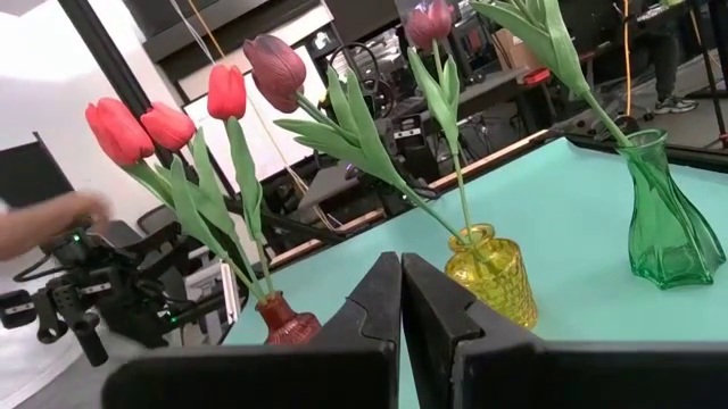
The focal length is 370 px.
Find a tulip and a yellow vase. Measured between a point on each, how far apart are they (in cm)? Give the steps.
Tulip: at (279, 67), depth ≈ 27.9 cm
Yellow vase: at (489, 273), depth ≈ 32.1 cm
Gap across the image ≈ 23.9 cm
Depth gap = 32.1 − 27.9 = 4.2 cm
Straight-line distance = √(gap across the image² + depth gap²) = √(23.9² + 4.2²) = 24.3 cm
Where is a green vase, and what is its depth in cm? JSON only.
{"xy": [676, 250], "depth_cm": 30.1}
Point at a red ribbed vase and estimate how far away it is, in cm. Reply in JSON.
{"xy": [294, 327], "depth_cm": 34.4}
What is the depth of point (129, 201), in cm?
342.1
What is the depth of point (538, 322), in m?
0.345
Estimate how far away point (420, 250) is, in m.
0.596
